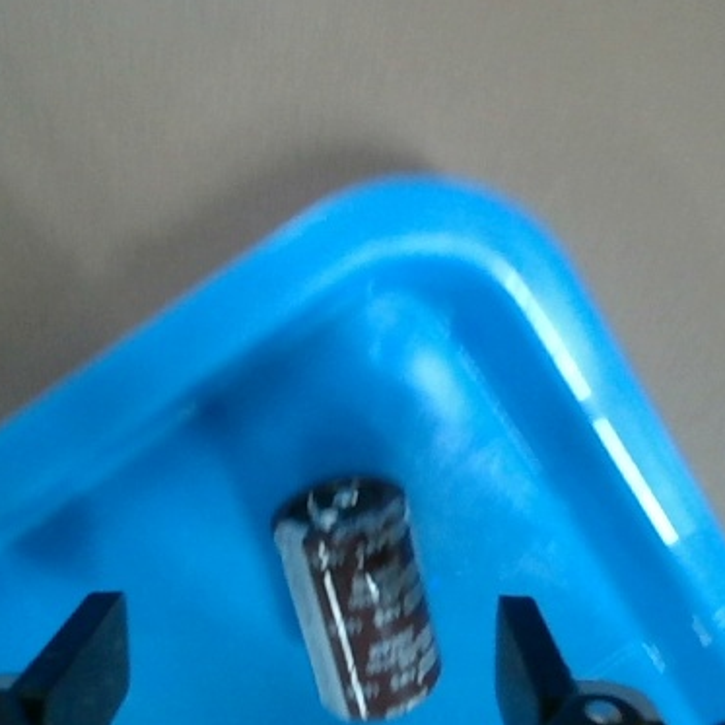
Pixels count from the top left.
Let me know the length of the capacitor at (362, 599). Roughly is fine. Best guess, 5 cm.
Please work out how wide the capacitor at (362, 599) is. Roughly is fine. It's about 3 cm across.
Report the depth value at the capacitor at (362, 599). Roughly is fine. 16 cm or so.
